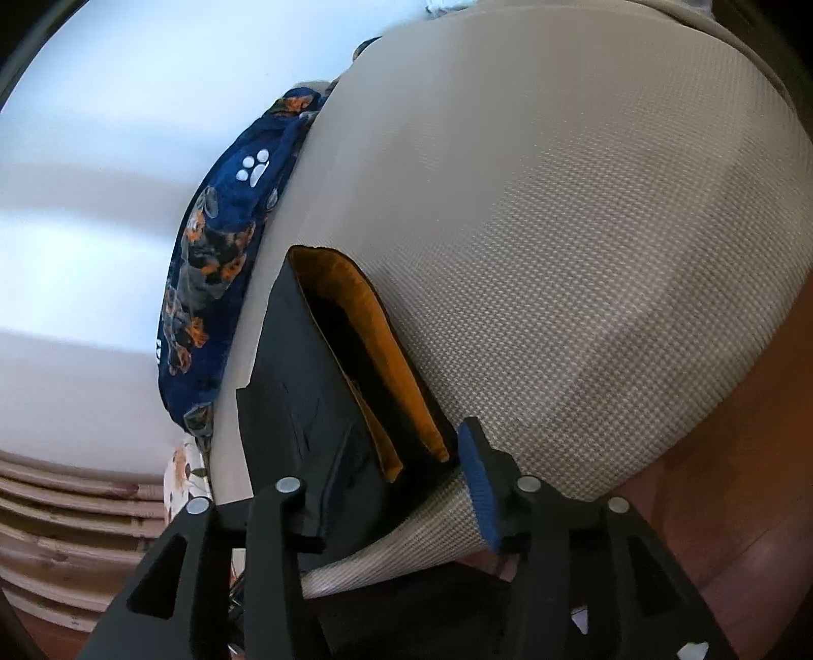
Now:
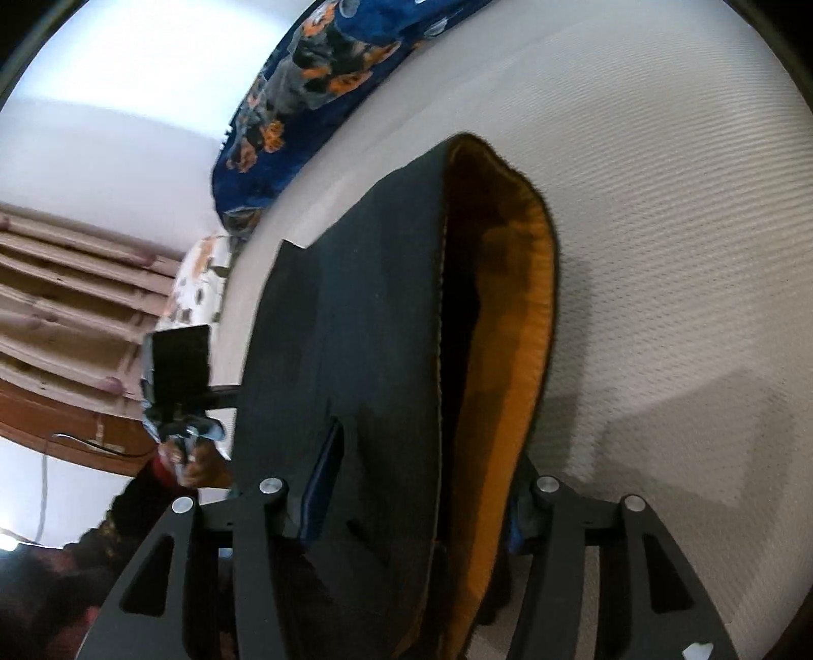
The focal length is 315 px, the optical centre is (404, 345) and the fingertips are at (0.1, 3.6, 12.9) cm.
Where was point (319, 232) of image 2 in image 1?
[254, 360]
